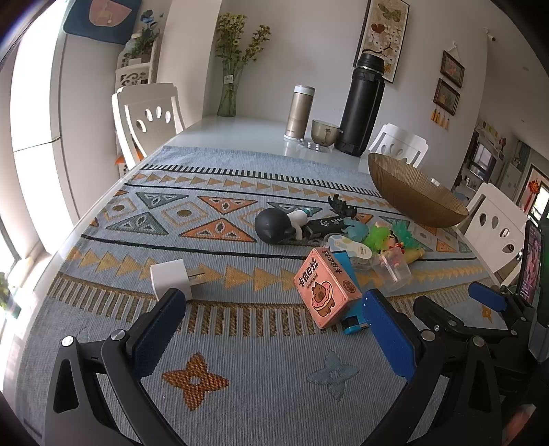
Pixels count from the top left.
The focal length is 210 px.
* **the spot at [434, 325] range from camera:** 0.10m
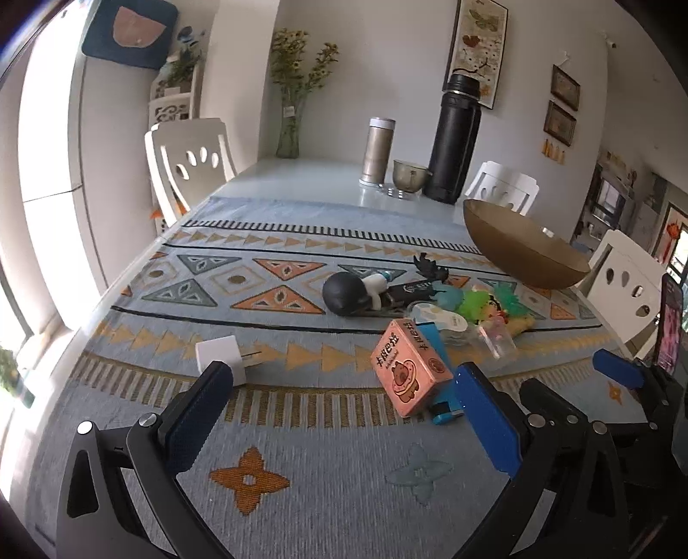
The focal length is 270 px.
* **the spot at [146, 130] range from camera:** 0.74m
